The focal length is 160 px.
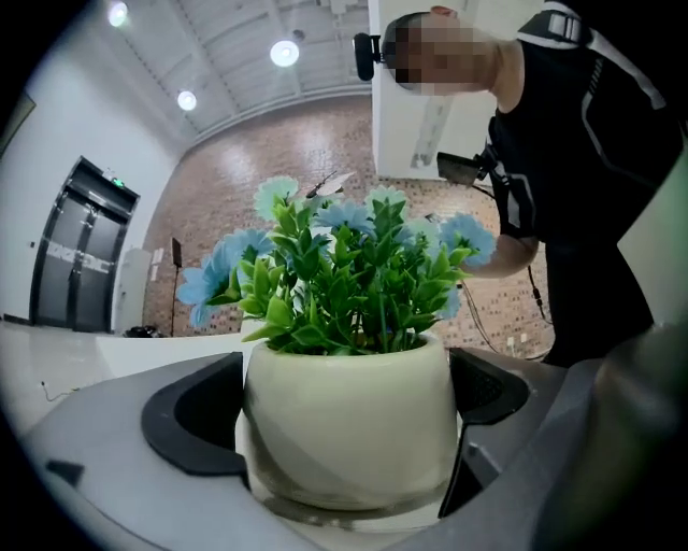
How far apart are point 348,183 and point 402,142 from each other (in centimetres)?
80.5

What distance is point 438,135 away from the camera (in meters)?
1.472

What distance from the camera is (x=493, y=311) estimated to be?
4.518ft

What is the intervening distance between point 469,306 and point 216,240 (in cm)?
325.4

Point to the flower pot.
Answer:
(346, 414)

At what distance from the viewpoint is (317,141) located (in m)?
2.222

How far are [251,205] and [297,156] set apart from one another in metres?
1.044

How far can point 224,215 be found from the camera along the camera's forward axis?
2.038 meters

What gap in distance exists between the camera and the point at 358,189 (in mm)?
1891

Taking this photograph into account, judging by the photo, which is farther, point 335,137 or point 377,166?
point 335,137

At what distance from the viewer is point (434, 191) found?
5.905 feet

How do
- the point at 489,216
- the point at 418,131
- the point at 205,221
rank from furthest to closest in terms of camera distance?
the point at 205,221
the point at 489,216
the point at 418,131

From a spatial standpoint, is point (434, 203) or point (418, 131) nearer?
point (418, 131)

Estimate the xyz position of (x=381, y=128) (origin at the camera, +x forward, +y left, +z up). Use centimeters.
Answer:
(128.2, -32.1, 143.7)

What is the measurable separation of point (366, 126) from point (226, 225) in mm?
2772

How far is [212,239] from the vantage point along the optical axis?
196.1cm

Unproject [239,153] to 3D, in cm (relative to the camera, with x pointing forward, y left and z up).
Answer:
(241.5, 214.6, 237.2)

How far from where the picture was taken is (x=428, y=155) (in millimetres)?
1824
